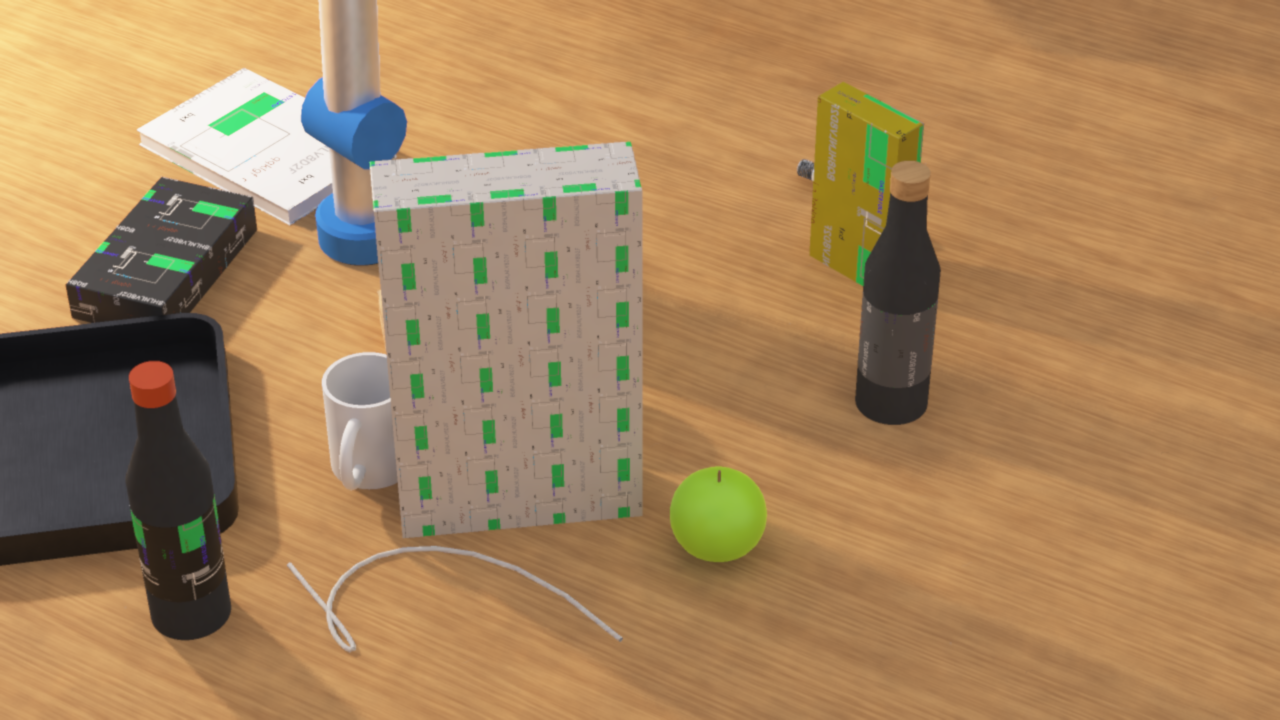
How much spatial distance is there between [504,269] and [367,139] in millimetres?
386

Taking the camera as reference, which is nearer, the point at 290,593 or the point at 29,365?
the point at 290,593

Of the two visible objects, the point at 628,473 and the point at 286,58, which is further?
the point at 286,58

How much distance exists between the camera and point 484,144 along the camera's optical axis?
228.5cm

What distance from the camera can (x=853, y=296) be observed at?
2.105 m

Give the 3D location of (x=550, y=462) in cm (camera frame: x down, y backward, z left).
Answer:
(7.8, -184.2, 6.8)

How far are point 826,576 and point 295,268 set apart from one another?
590 millimetres

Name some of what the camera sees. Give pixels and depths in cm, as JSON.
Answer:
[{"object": "bottle", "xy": [899, 306], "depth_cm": 189.6}]

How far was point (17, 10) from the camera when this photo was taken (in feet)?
8.111

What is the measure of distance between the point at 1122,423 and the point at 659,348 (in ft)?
1.280

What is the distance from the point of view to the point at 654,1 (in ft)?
8.150

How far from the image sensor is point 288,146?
7.391 ft

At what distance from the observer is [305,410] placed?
6.527 feet

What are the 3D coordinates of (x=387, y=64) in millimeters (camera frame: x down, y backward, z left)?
(-292, -2393, 250)

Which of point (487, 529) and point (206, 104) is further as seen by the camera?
point (206, 104)

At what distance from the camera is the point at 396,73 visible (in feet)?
7.810

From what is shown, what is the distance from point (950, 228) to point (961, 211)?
0.095ft

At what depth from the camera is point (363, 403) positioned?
1.942 m
